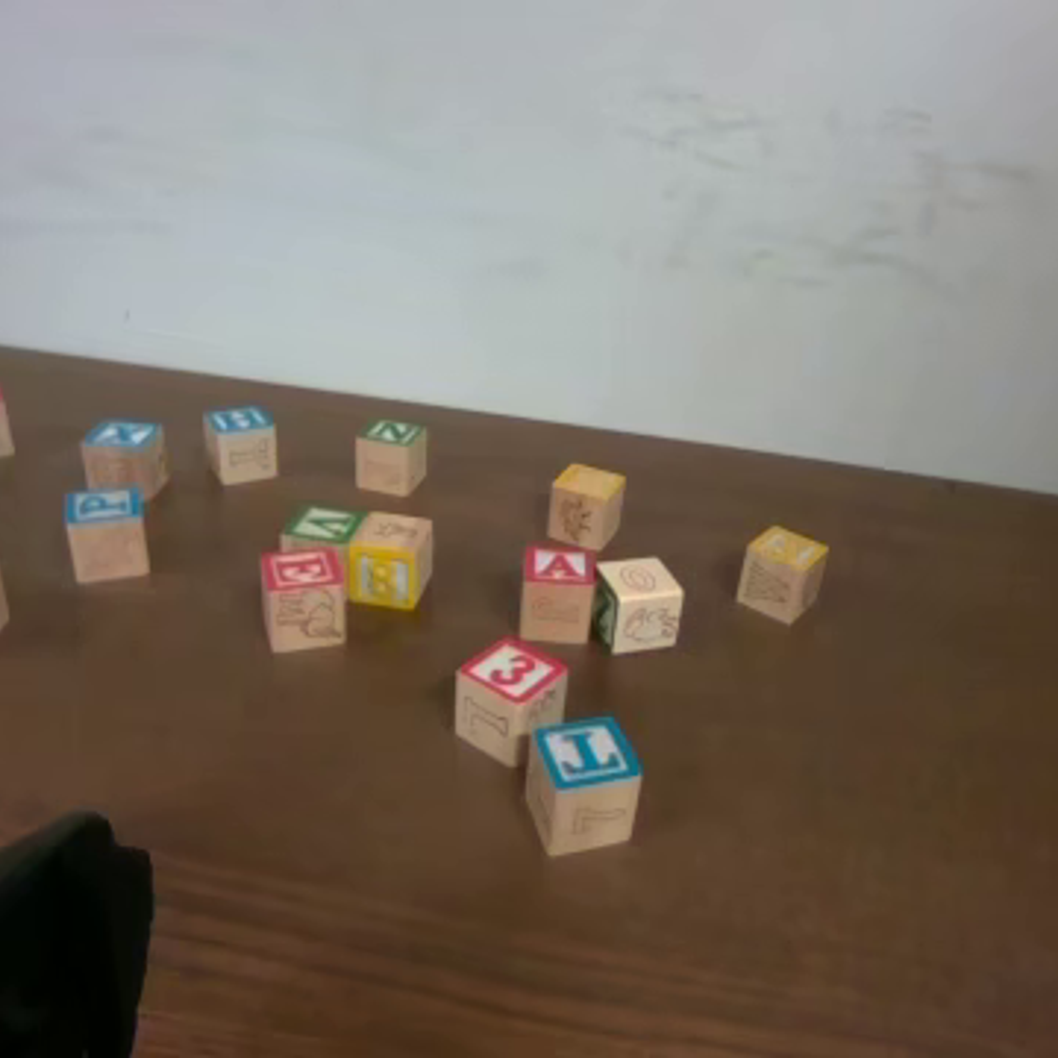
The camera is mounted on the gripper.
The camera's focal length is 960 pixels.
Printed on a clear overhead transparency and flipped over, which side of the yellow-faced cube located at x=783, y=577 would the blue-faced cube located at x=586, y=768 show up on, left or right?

right

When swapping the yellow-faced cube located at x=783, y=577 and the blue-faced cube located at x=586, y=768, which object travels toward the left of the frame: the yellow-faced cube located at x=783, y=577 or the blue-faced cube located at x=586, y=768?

the yellow-faced cube

